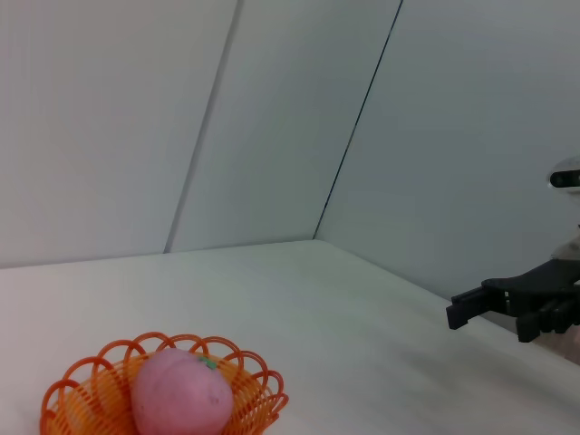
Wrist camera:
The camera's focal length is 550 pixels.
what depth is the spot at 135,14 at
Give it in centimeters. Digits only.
52.7

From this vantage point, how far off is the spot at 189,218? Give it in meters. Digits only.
0.716

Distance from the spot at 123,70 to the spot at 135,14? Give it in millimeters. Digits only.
53

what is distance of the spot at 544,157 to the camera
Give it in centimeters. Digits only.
83.0

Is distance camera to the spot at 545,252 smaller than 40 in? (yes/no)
yes

